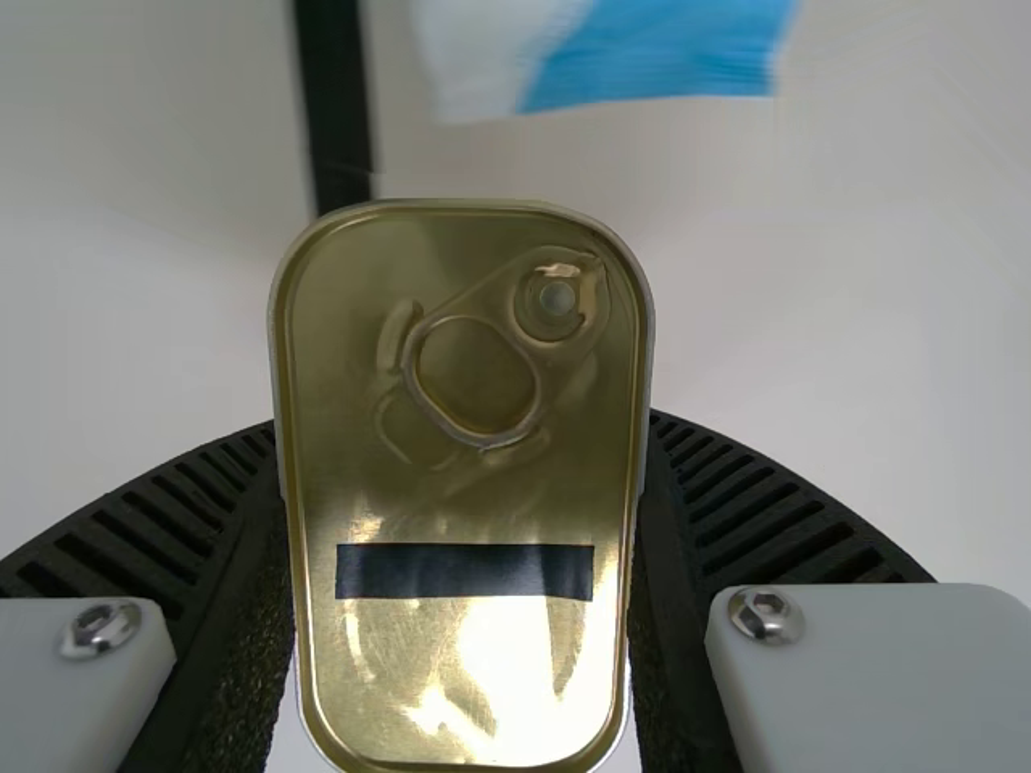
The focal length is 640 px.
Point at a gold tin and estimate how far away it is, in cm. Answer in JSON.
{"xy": [463, 342], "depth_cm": 8.6}
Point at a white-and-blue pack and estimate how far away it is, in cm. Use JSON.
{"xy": [503, 57], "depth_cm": 13.9}
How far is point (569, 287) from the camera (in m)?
0.085
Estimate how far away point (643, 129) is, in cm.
18.1
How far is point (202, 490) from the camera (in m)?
0.092
